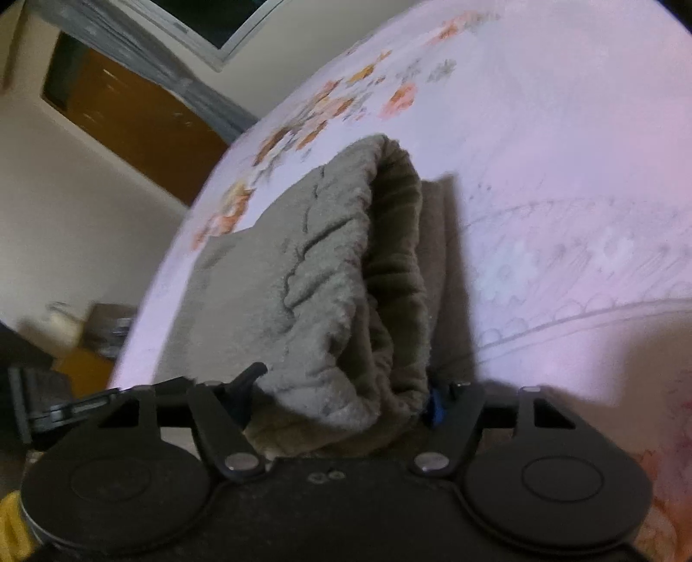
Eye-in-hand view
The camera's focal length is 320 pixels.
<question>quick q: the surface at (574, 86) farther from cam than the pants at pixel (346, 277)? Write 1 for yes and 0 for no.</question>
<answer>1</answer>
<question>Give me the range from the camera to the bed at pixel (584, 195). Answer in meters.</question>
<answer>0.121</answer>
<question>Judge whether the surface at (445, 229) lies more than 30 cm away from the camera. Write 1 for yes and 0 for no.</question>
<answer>0</answer>
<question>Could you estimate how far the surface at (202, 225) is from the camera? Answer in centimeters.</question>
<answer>72.3</answer>
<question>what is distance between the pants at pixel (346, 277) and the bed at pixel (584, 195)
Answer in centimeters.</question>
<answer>12.8</answer>
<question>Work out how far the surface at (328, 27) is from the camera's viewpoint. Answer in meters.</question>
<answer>1.313</answer>
